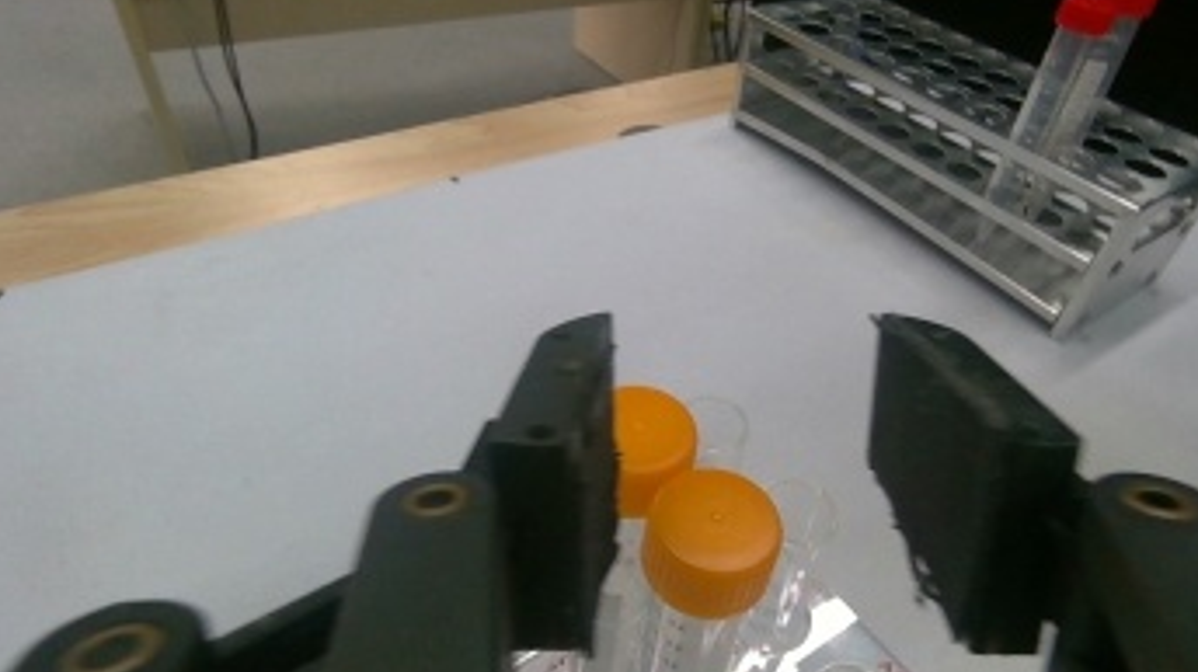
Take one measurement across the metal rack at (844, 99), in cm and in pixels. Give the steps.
Real size ~ 25.4 cm
Opposite edges: (742, 67), (1172, 257)
Apparent size = sqrt((1172 - 742)**2 + (257 - 67)**2) = 470 px
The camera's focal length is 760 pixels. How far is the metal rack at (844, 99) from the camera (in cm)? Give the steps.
Distance from the camera = focal length * real size / apparent size = 760 * 25.4 / 470 = 41.1 cm
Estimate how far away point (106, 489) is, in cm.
24.4
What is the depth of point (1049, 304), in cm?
35.3
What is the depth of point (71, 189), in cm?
152.5
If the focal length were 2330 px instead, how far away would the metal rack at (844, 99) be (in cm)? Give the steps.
Distance from the camera = focal length * real size / apparent size = 2330 * 25.4 / 470 = 125.9 cm
